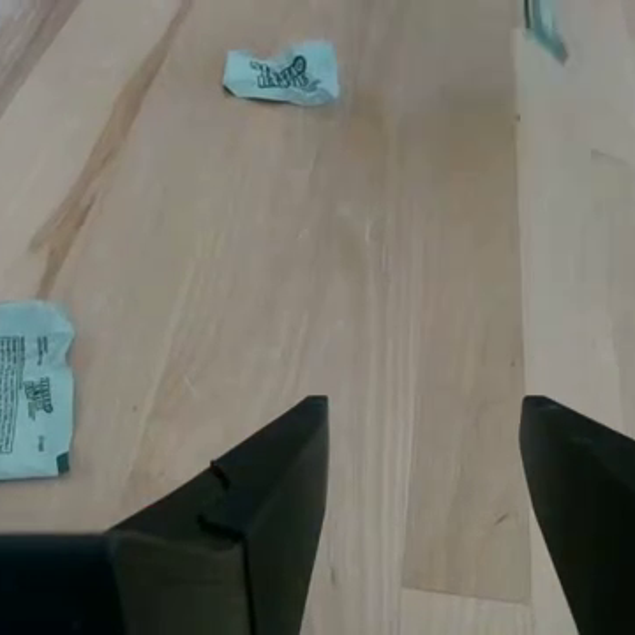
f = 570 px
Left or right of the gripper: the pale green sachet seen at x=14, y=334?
Left, that's it.
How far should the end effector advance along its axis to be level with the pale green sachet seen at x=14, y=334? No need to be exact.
Close to 8 cm.
